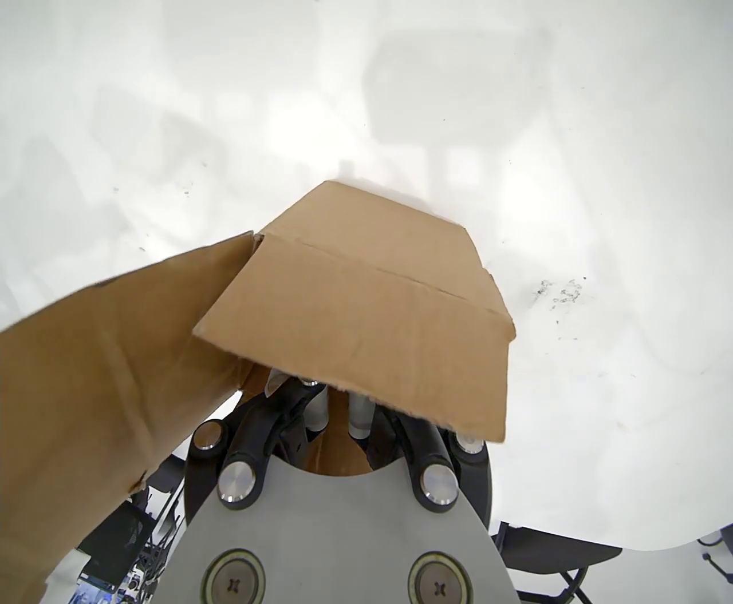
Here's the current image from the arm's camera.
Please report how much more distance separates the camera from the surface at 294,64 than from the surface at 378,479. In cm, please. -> 5.5 cm
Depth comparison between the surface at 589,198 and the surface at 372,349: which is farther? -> the surface at 589,198
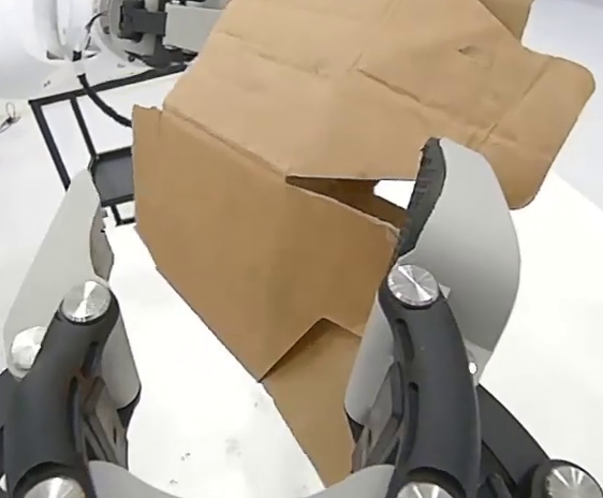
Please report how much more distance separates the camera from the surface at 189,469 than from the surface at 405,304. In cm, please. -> 31.0 cm
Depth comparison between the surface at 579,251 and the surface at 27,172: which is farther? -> the surface at 27,172
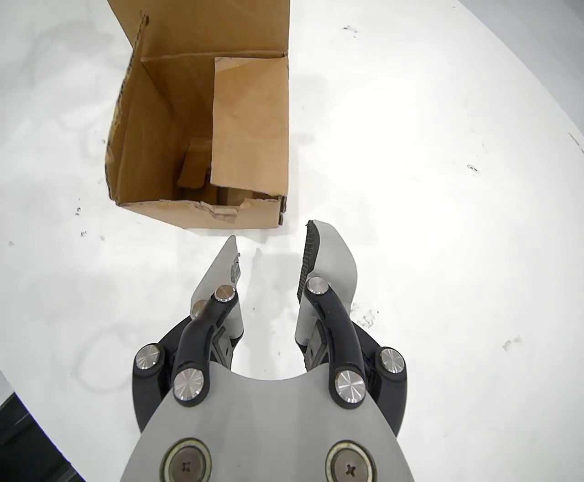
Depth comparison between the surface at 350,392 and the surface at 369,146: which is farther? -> the surface at 369,146
